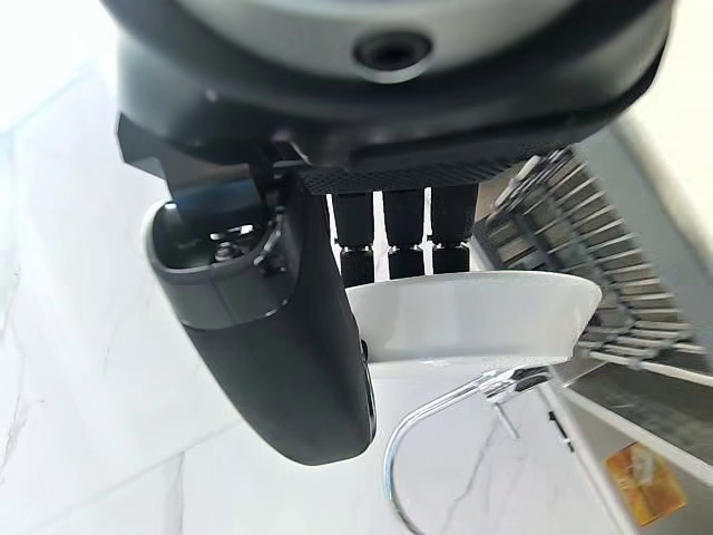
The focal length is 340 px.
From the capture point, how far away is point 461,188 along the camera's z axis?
11.9 centimetres

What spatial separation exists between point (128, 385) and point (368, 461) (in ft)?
1.528

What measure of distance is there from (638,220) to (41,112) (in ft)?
2.989

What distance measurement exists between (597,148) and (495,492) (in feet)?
1.975

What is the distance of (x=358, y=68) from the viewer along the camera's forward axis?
4.2 centimetres

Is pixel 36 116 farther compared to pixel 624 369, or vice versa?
pixel 36 116

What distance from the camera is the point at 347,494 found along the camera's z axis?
0.592 meters

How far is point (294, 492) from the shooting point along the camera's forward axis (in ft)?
1.973

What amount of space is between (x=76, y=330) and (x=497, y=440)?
31.05 inches

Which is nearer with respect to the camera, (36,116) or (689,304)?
(689,304)

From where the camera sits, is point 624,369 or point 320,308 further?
point 624,369

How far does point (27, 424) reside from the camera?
0.658 meters

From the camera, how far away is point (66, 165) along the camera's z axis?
62.7cm

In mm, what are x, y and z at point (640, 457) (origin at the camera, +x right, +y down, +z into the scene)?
(378, 236, 447)

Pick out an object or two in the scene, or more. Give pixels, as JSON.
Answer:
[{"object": "plate", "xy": [475, 317]}]

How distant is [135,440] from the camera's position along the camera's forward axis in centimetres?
63.6

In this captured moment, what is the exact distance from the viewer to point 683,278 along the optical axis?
0.438 feet

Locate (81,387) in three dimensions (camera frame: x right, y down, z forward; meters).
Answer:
(-0.525, 0.204, 0.643)
